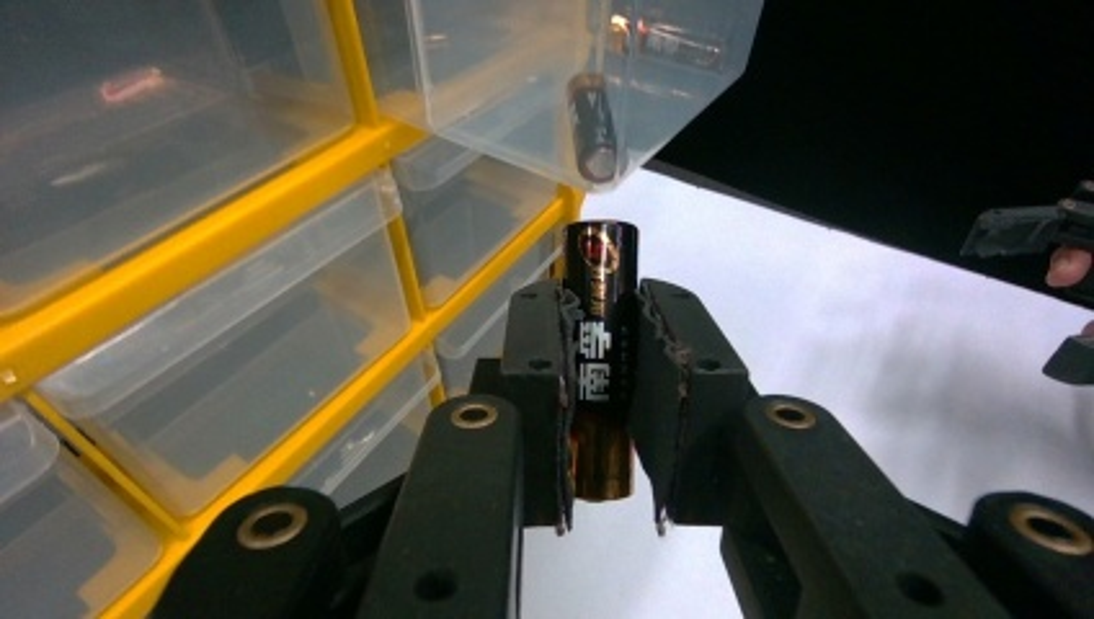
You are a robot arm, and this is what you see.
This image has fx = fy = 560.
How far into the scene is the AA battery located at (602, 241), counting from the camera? Roughly 3.5 in from the viewpoint.
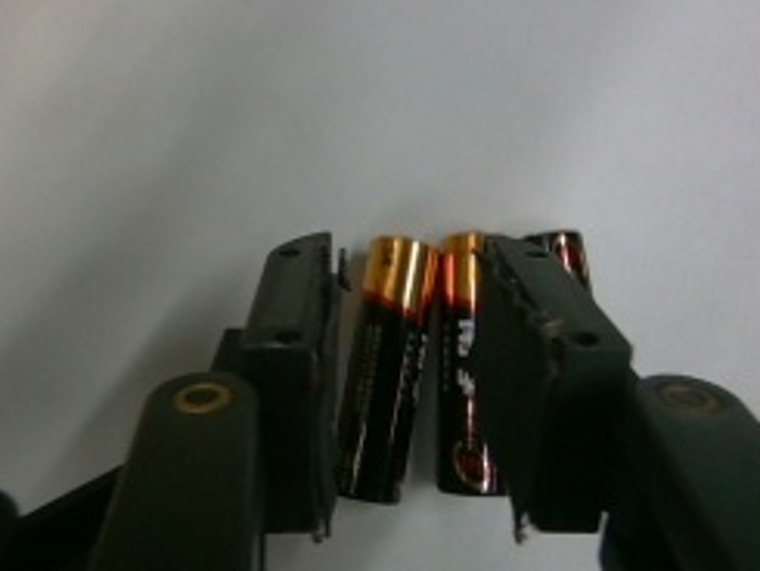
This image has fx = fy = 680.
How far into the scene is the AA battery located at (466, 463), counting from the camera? Roughly 5.0 in from the viewpoint.
